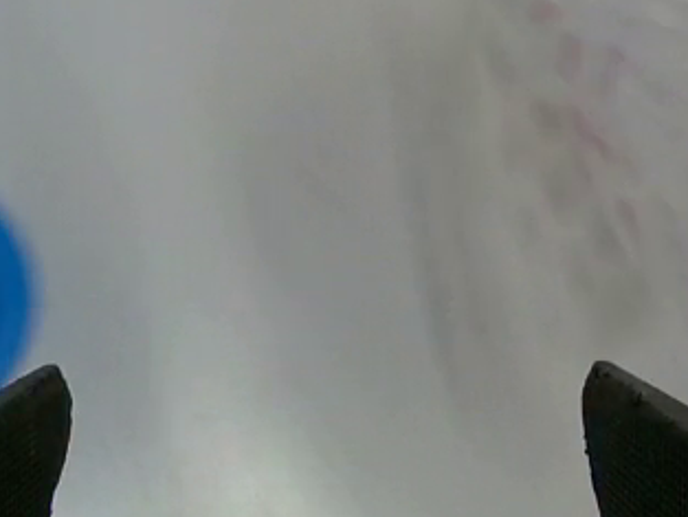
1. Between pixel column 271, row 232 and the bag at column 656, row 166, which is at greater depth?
For pixel column 271, row 232 versus the bag at column 656, row 166, the deeper object is the bag at column 656, row 166.
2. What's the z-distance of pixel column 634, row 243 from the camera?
Along the camera's viewing axis, pixel column 634, row 243 is 55.8 centimeters out.
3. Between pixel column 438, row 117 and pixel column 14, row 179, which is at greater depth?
Of pixel column 438, row 117 and pixel column 14, row 179, the one with the larger depth is pixel column 438, row 117.
